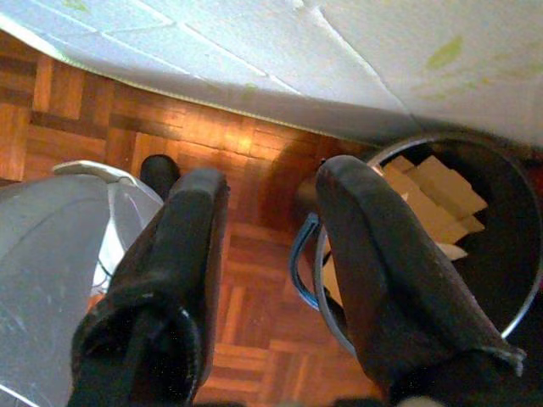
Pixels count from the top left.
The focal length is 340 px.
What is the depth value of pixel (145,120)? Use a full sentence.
The picture puts pixel (145,120) at a depth of 61 cm.
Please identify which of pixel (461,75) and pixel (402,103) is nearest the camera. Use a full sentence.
Of pixel (461,75) and pixel (402,103), the lower depth value goes to pixel (461,75).
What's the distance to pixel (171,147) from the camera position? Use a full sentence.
From the viewpoint of this photo, pixel (171,147) is 62 cm away.
